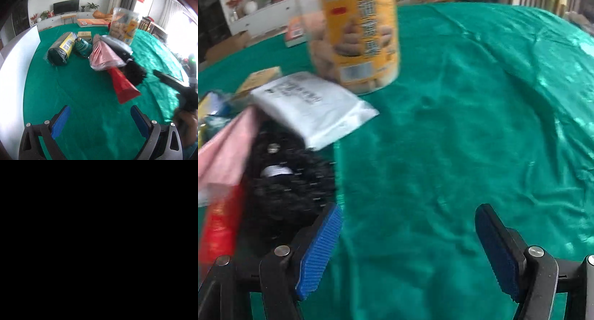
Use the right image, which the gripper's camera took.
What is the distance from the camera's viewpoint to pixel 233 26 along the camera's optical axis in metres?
2.04

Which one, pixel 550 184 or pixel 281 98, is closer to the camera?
pixel 550 184

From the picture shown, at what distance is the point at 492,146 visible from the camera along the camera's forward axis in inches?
7.34

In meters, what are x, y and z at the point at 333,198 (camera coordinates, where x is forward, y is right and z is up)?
(0.170, -0.049, -0.030)

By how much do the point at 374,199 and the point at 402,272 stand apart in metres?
0.06

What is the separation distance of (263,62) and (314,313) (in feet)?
1.53

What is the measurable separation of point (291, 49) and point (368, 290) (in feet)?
1.55

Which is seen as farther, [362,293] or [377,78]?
[377,78]

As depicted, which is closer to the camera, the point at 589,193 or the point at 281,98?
the point at 589,193

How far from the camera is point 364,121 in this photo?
0.22 m

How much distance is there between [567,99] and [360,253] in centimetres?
29.3

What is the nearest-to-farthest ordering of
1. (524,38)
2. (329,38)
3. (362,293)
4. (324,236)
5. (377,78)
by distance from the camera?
(324,236) → (362,293) → (329,38) → (377,78) → (524,38)

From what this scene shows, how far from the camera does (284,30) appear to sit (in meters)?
2.15

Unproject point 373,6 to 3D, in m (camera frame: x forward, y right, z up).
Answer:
(0.174, -0.023, 0.145)

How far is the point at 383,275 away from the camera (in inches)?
5.23

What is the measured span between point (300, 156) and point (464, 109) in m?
0.17

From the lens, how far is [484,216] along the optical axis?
9.6cm

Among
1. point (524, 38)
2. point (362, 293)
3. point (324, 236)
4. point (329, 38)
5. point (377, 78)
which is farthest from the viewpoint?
point (524, 38)

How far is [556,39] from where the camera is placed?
340 mm

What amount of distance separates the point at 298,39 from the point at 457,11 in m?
0.39

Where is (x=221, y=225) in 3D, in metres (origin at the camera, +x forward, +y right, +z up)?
(0.130, -0.137, -0.054)

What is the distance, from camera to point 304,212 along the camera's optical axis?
14.1 cm

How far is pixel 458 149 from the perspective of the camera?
0.622 feet
